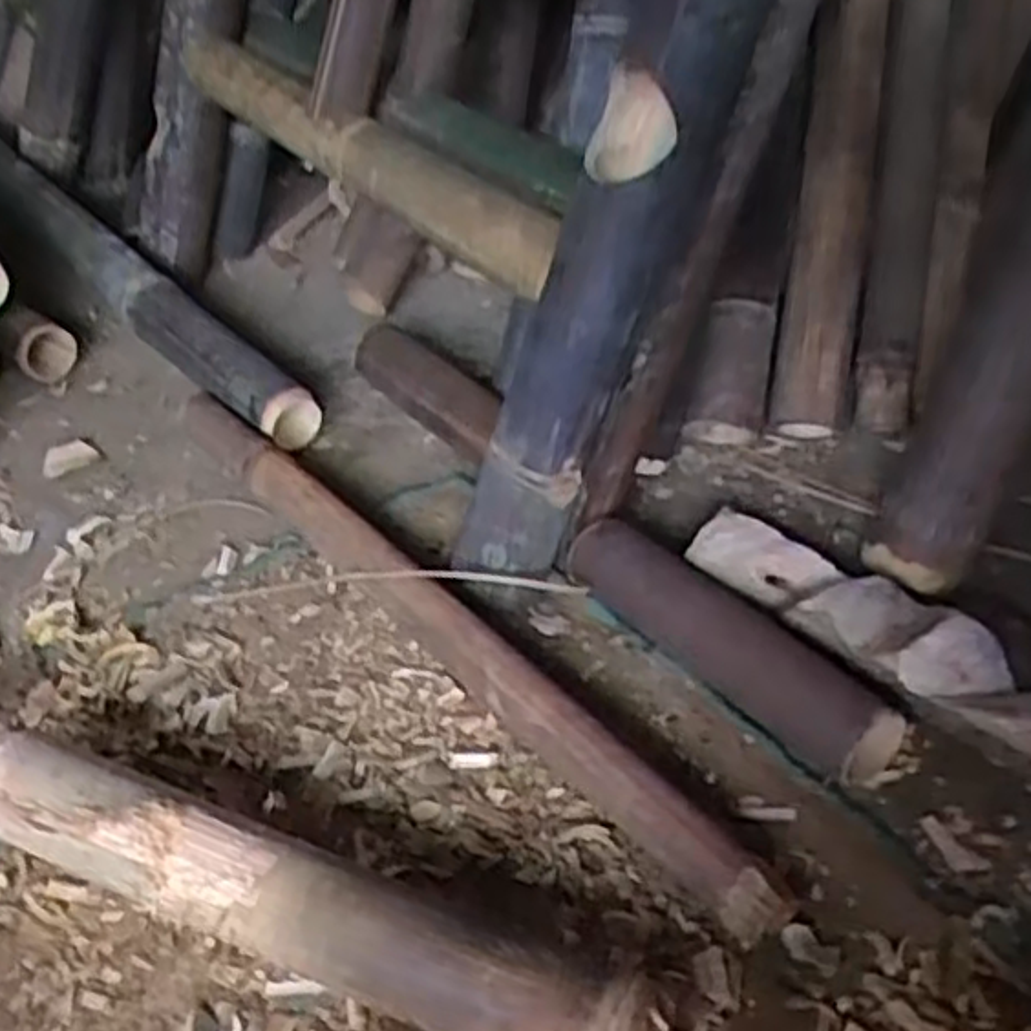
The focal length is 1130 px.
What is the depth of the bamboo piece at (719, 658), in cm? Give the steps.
Edge pixels: (578, 534), (888, 766)
Physical size ≈ 25.8 cm
Size in the image = √((888 - 578)² + (766 - 534)²) = 387 px
Depth = focal length · physical size / size in the image = 1130 · 25.8 / 387 = 75.3 cm
